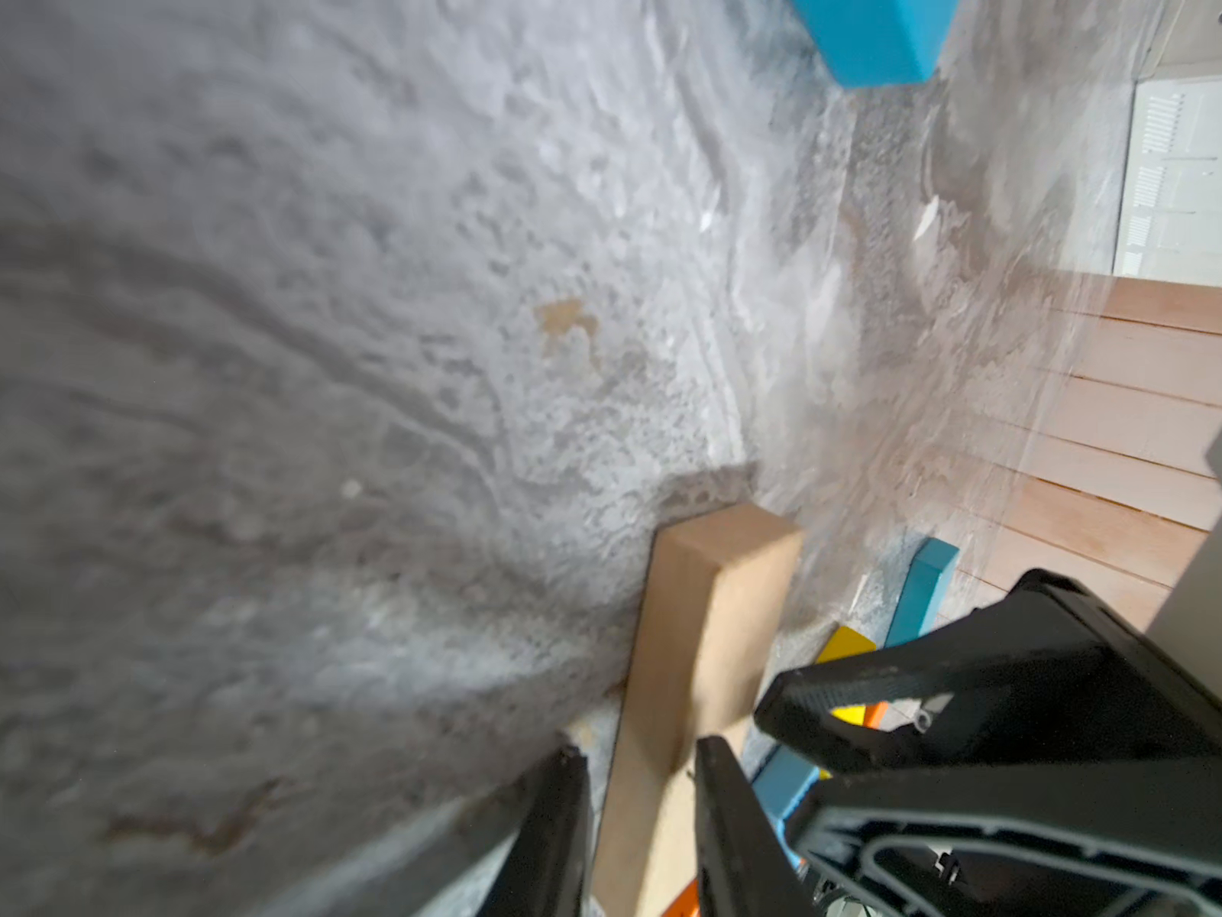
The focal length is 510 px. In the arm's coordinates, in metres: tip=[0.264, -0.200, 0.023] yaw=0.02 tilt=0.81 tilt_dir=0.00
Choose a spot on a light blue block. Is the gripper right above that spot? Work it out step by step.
Light blue block: at (877, 40)
Spot straight below the gripper: (642, 760)
Error right in the picture ≈ 0.042 m
Error up in the picture ≈ 0.104 m
Picture right, in the arm's axes = (cos(yaw), sin(yaw)) = (cos(0.02), sin(0.02)) = (1.000, 0.020)
Picture up, in the arm's axes = (-sin(yaw), cos(yaw)) = (-0.020, 1.000)
Move = error right × picture right + error up × picture up = 0.042 × (1.000, 0.020) + 0.104 × (-0.020, 1.000) = (0.040, 0.105) m
New position = tip + move = (0.264, -0.200) + (0.040, 0.105) = (0.304, -0.095) m
Length of the move = √(0.040² + 0.105²) = 0.112 m
Lined up (within 0.02 m)? 0.112 ≥ 0.02, so no
